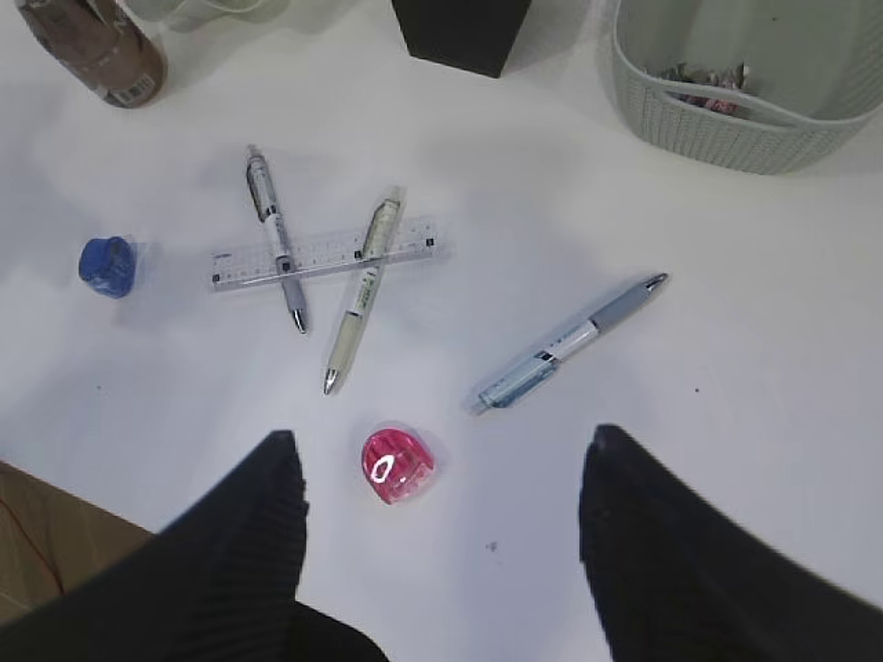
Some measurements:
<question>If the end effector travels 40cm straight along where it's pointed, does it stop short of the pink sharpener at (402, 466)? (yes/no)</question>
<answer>no</answer>
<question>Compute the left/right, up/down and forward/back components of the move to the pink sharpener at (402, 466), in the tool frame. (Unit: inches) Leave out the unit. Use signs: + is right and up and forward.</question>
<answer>[-0.7, -7.2, 9.0]</answer>
